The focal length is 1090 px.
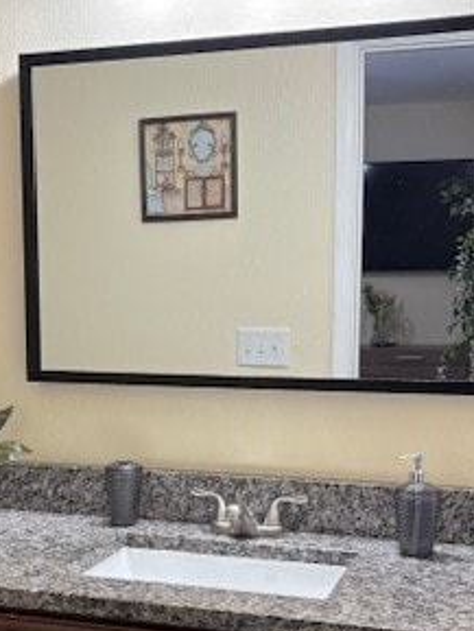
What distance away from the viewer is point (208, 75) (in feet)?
7.00

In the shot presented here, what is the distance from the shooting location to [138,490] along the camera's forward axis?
2.10 m

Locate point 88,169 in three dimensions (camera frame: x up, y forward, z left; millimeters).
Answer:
(292, 2205, 299)

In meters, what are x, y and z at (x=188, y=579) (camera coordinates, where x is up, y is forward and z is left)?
(-0.49, 1.98, 0.09)

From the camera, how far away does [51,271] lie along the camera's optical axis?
2.23 meters

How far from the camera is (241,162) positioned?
2.12 meters

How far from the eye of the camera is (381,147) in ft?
6.70

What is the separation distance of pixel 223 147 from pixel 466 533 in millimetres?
849

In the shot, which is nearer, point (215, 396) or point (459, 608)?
point (459, 608)

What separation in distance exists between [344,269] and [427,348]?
0.21 m

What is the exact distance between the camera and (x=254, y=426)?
2.15m

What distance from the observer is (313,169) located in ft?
6.83

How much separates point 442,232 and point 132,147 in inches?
24.6

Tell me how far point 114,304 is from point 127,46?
1.64 feet

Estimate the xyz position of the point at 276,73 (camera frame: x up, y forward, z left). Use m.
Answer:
(0.45, 2.10, -0.07)

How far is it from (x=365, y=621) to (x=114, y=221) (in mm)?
1006

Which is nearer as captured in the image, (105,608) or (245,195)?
(105,608)

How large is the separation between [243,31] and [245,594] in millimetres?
1074

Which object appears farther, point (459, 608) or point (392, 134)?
point (392, 134)

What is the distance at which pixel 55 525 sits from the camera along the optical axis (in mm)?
2102

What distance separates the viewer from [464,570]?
181cm
